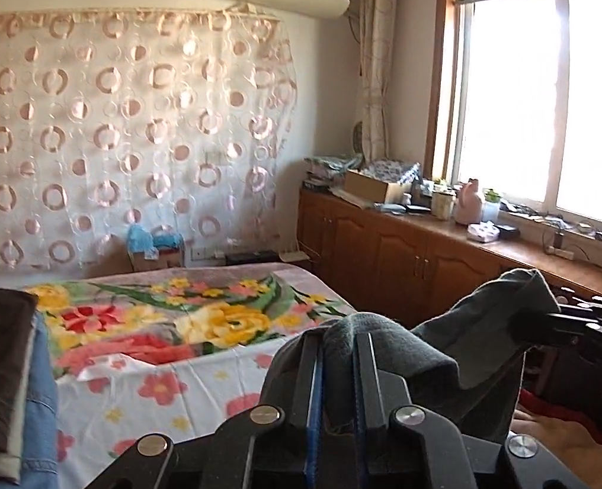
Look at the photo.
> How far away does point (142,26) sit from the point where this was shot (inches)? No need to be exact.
63in
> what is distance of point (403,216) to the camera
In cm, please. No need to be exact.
175cm
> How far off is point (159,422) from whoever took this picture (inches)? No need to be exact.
15in
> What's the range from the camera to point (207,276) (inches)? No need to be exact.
57in
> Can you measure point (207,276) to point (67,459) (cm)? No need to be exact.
118cm
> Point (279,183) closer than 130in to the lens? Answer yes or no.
Yes
